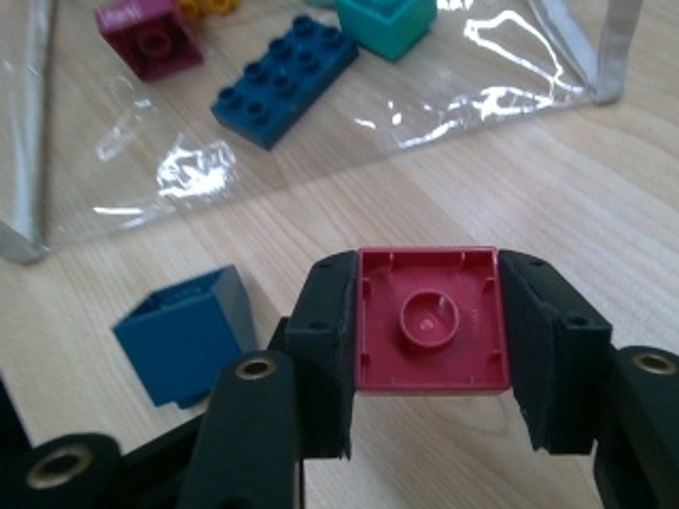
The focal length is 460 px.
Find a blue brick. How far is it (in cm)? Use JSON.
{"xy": [257, 109], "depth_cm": 18.8}
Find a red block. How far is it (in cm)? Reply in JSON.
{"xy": [429, 304], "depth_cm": 9.3}
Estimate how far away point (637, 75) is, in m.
0.187
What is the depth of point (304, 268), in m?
0.168
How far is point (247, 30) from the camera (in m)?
0.225
